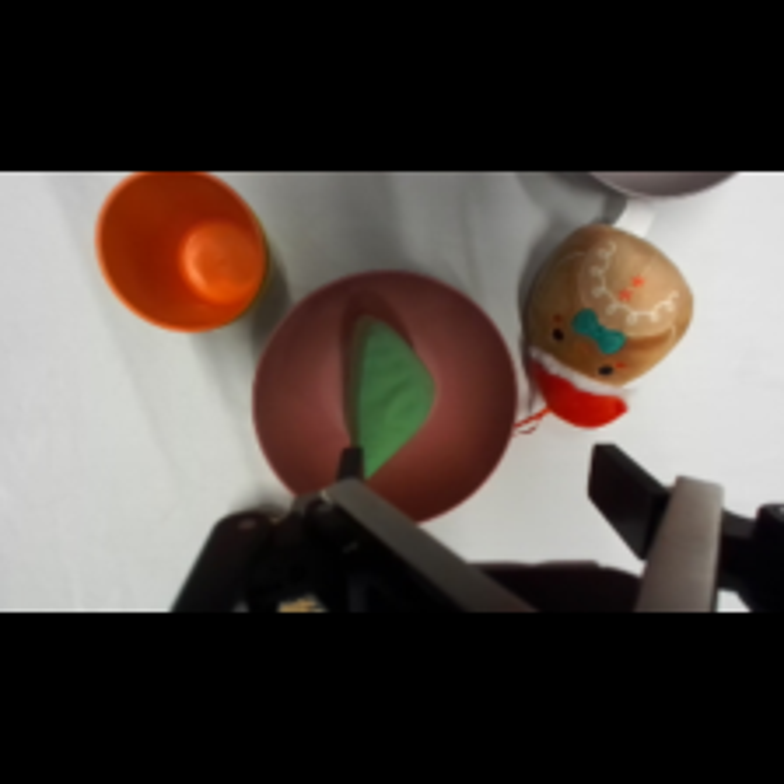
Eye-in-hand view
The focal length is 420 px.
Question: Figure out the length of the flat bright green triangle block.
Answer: Probably 97 mm.

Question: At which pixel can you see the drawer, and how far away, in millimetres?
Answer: The camera can't see the drawer from here.

